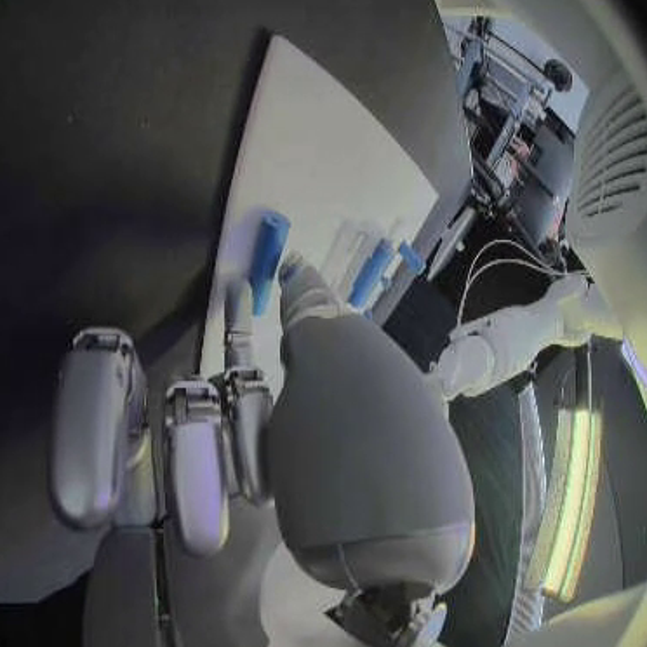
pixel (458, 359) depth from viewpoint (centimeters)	40
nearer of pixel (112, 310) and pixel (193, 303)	pixel (112, 310)
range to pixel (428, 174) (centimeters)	28
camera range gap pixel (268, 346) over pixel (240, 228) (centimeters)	10
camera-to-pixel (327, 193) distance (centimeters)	15
